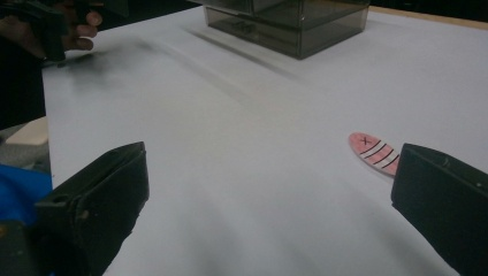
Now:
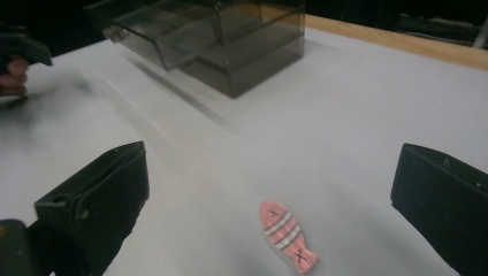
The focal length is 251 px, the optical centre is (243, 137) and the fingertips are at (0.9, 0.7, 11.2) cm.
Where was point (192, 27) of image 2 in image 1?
out of view
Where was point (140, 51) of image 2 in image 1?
[223, 3]
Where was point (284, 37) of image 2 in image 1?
[352, 7]
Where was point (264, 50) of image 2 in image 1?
[333, 16]
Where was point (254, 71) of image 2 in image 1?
[322, 36]
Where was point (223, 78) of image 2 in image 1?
[292, 39]
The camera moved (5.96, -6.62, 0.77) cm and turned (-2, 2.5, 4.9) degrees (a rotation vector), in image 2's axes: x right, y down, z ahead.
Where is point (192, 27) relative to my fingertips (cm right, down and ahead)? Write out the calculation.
Same point in image 1: out of view, so can't triangulate
Depth ~ 23.2 cm
Right of the camera = (x - centre x) * depth / focal length = (192 - 243) * 23.2 / 251 = -4.7 cm
Down from the camera = (y - centre y) * depth / focal length = (27 - 137) * 23.2 / 251 = -10.2 cm
From the fingertips = (right, down, depth) - fingertips = (-4.7, -10.2, 23.2) - (0.9, 0.7, 11.2) = (-5.6, -10.9, 12.0) cm
Is that point where the fingertips would close? no
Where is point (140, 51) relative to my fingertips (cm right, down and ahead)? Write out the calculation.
Same point in image 1: (223, 3)
Lens distortion: small
Corrected for the turn = (223, 3) rotated by (2, -2.5, -4.9) degrees = (199, -7)
Disparity in x = 199 - 140 = 59 px
Pixels from centre = 199 - 243 = -44 px
Depth = (focal length * move right - pixels from centre * move ahead) / disparity = (251 * 5.96 - (-44) * 0.77) / 59 = (1495.96 - (-33.88)) / 59 = 1529.84 / 59 = 25.9 cm
Right of the camera = (x - centre x) * depth / focal length = (140 - 243) * 25.9 / 251 = -10.6 cm
Down from the camera = (y - centre y) * depth / focal length = (51 - 137) * 25.9 / 251 = -8.9 cm
From the fingertips = (right, down, depth) - fingertips = (-10.6, -8.9, 25.9) - (0.9, 0.7, 11.2) = (-11.5, -9.6, 14.7) cm
Is that point where the fingertips would close? no
